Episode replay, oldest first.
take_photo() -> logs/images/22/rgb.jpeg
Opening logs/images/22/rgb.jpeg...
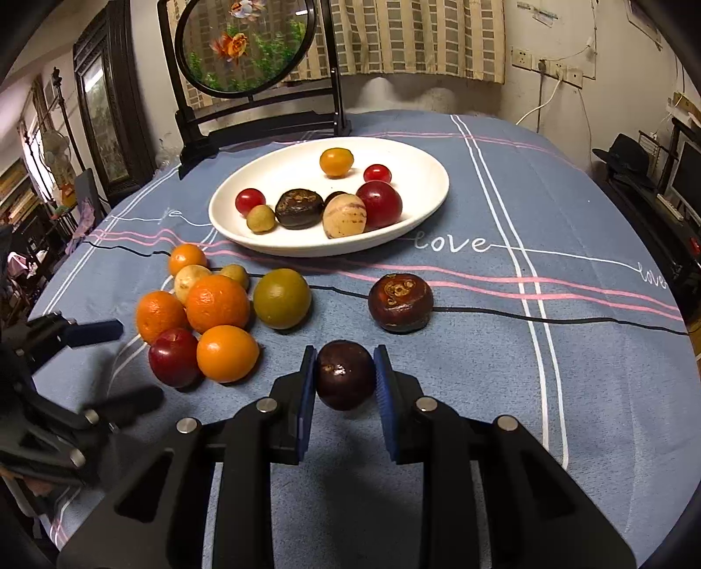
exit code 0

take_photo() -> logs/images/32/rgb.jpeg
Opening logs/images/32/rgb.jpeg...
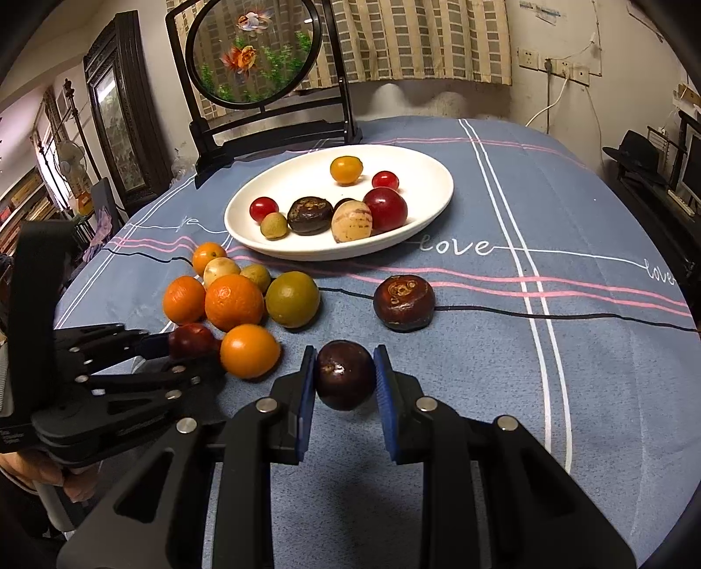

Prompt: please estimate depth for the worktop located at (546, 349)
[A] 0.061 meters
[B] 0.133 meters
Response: B

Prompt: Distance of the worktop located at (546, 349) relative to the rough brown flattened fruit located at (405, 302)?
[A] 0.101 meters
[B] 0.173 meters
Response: A

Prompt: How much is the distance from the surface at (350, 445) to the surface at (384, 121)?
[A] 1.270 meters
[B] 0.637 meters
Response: B

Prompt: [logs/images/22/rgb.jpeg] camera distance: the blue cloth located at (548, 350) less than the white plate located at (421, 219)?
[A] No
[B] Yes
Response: B

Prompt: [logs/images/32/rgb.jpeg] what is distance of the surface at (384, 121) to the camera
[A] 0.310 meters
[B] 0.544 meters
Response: B

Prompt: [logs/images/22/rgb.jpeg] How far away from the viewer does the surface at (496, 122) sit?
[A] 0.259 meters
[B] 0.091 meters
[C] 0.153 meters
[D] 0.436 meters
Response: D

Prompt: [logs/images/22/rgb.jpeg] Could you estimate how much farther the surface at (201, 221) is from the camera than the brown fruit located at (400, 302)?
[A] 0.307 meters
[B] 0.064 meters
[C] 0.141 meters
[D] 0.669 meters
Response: C

